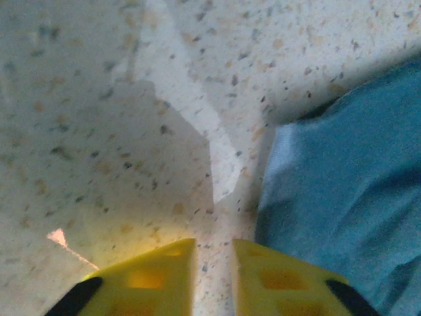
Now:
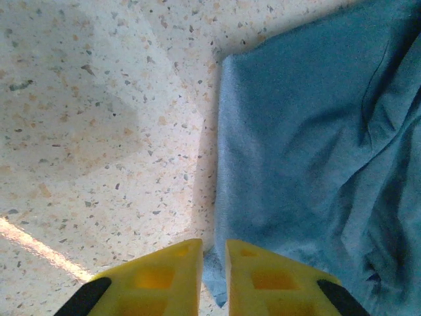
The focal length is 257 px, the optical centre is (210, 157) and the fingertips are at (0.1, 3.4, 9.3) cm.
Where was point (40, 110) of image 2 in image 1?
out of view
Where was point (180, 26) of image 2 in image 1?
[218, 77]
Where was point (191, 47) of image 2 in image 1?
[231, 107]
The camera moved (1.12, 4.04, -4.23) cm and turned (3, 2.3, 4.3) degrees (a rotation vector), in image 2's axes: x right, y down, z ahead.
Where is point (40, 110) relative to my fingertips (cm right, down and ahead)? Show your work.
Same point in image 1: out of view, so can't triangulate
Depth ≈ 10.0 cm
Right of the camera = (x - centre x) * depth / focal length = (40 - 210) * 10.0 / 257 = -6.6 cm
Down from the camera = (y - centre y) * depth / focal length = (110 - 157) * 10.0 / 257 = -1.8 cm
Offset = (right, down, depth) - fingertips = (-6.6, -1.8, 10.0) - (0.1, 3.4, 9.3) = (-6.7, -5.2, 0.7) cm
Between the fingers? no
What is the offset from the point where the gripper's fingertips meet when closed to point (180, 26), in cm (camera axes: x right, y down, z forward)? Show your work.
Same point in image 1: (218, 77)
Lens distortion: small
Corrected for the turn = (218, 77) rotated by (-3, -2.3, -4.3) degrees = (202, 92)
Disparity in y = 92 - 26 = 66 px
Pixels from centre = 92 - 157 = -65 px
Depth = (focal length * move down - pixels from centre * move ahead) / disparity = (257 * 4.04 - (-65) * (-4.23)) / 66 = (1038.28 - 274.95) / 66 = 763.33 / 66 = 11.6 cm
Right of the camera = (x - centre x) * depth / focal length = (180 - 210) * 11.6 / 257 = -1.4 cm
Down from the camera = (y - centre y) * depth / focal length = (26 - 157) * 11.6 / 257 = -5.9 cm
Offset = (right, down, depth) - fingertips = (-1.4, -5.9, 11.6) - (0.1, 3.4, 9.3) = (-1.5, -9.3, 2.3) cm
Between the fingers? no
